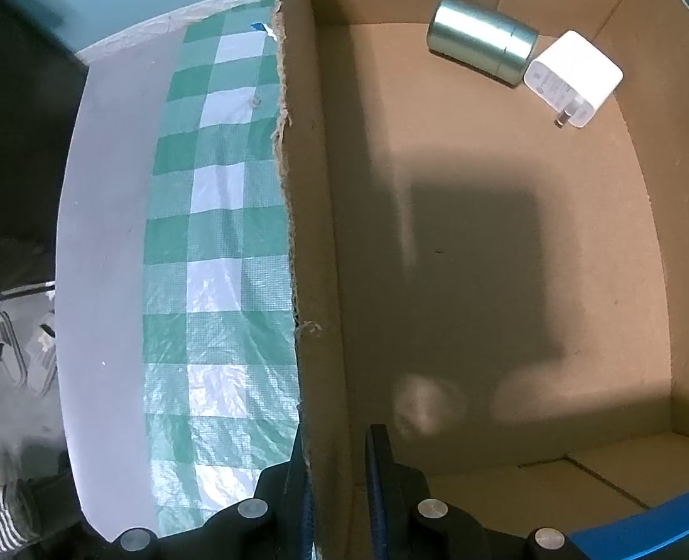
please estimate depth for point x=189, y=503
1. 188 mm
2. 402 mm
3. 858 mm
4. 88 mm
1
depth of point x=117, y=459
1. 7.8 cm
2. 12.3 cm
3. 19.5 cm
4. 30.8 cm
3
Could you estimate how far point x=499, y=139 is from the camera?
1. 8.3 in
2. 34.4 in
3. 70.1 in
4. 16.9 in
1
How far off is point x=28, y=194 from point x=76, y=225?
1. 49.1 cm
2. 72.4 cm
1
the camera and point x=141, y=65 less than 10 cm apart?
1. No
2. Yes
1
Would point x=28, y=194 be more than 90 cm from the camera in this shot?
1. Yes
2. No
2
